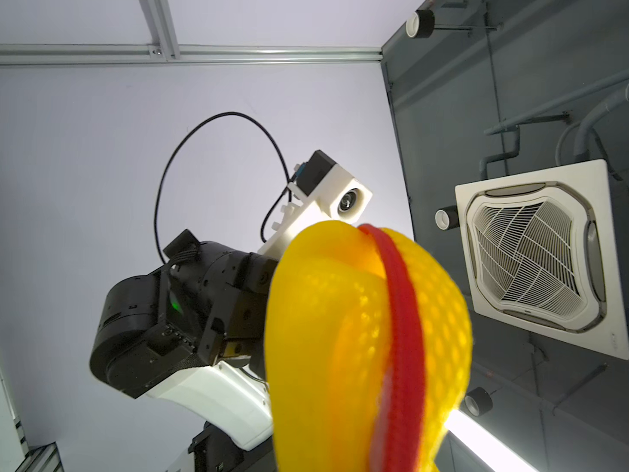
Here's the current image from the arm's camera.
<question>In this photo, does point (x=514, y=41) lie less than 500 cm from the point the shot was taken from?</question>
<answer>Yes.</answer>
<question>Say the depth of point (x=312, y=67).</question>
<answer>79.0 cm.</answer>
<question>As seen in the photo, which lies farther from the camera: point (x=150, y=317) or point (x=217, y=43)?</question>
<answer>Point (x=217, y=43).</answer>
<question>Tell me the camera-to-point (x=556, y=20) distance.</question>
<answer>182.9 cm.</answer>
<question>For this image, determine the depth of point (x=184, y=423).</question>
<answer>74.3 cm.</answer>
